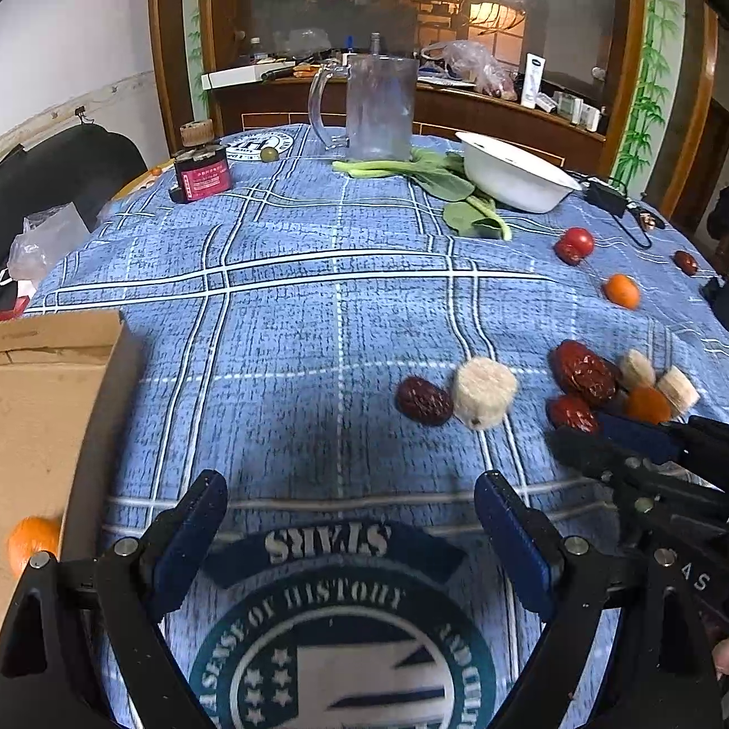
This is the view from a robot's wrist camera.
Should the camera pan right to bring the orange at (622,289) to the centre of the shot?
Answer: Yes.
Which way in the image should the orange at (622,289) be dragged so it ends up nearer the dark fruit at (423,401), right or left?
Answer: Left.
